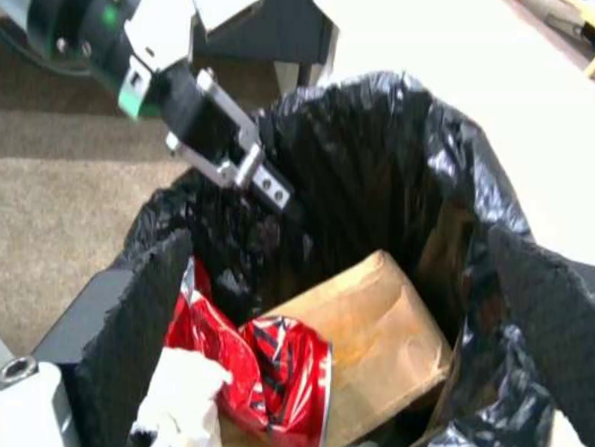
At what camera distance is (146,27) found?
0.209 metres

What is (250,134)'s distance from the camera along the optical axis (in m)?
0.229

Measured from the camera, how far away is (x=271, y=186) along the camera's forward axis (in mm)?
247

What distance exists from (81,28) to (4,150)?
0.666m

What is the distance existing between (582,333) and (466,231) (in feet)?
0.297

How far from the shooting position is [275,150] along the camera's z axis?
0.252 meters

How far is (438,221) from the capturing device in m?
0.192

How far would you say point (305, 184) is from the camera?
25.8 centimetres

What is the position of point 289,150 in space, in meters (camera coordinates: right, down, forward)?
(-0.005, -0.036, 0.248)

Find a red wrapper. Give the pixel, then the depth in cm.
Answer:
(282, 380), 18.8 cm

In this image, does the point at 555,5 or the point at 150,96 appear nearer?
the point at 150,96

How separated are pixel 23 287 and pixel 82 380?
610mm

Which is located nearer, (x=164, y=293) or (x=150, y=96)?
(x=164, y=293)

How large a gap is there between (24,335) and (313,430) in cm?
51.5

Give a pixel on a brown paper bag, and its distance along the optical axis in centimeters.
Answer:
(372, 327), 22.4 centimeters

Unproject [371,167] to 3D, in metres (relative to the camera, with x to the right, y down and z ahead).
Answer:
(0.046, -0.026, 0.226)

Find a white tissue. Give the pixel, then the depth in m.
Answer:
[180,410], 0.180 m

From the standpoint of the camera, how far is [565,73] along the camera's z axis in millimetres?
1492

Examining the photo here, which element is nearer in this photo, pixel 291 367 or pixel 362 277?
pixel 291 367

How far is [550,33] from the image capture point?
1.766m
